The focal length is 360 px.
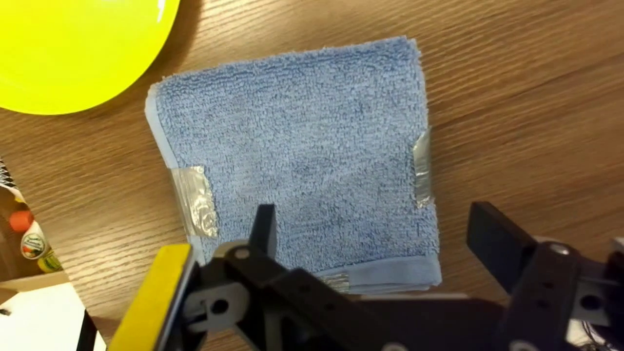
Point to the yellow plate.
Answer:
[73, 54]

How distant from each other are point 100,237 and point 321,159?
0.183 metres

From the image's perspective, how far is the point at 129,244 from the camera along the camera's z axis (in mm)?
275

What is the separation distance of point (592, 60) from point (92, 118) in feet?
1.109

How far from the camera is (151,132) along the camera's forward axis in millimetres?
251

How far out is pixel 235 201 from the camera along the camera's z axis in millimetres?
240

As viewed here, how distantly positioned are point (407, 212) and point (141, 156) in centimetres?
19.0

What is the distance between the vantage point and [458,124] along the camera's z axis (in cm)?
24.6

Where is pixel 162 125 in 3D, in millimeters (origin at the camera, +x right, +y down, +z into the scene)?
(-96, -33, 225)

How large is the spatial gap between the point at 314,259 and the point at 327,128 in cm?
9.1

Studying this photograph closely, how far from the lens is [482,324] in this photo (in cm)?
8.6

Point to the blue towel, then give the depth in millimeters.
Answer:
(302, 161), 230 millimeters

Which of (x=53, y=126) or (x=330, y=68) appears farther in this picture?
(x=53, y=126)

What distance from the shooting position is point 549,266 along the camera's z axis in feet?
0.337

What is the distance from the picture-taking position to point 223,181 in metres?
0.237

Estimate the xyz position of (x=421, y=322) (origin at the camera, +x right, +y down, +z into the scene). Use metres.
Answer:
(0.026, 0.035, 0.087)

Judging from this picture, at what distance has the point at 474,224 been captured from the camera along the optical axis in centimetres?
15.8

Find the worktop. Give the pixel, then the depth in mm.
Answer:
(512, 122), 245 mm

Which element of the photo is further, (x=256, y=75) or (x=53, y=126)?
(x=53, y=126)

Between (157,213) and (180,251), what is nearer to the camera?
(180,251)
